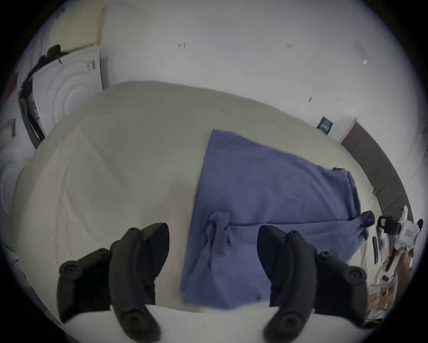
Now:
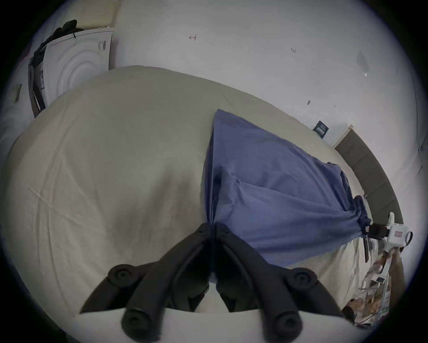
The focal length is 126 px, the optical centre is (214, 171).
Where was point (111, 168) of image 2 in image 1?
[122, 213]
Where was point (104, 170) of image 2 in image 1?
[116, 214]
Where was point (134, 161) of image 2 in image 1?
[139, 205]
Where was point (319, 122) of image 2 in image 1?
[323, 118]
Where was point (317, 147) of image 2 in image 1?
[321, 151]
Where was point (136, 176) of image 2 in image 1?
[143, 219]
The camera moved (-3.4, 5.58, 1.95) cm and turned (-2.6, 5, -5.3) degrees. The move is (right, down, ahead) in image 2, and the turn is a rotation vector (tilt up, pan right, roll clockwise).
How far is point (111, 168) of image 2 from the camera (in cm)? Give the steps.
Match in image 1: (122, 213)
Lens distortion: too large to triangulate
Estimated depth ≈ 15.3 cm
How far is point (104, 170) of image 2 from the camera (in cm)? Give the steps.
Match in image 1: (116, 214)
Lens distortion: too large to triangulate
Estimated depth ≈ 14.6 cm
